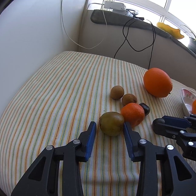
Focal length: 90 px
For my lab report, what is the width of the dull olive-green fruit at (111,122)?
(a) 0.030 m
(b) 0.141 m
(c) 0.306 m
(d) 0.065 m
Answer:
a
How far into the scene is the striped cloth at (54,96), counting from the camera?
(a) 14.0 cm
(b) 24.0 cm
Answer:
a
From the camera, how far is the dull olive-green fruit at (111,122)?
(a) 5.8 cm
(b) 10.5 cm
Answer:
b
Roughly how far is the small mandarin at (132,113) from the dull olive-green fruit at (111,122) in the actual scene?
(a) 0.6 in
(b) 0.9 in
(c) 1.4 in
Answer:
c
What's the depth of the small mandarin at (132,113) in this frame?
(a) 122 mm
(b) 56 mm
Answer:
a
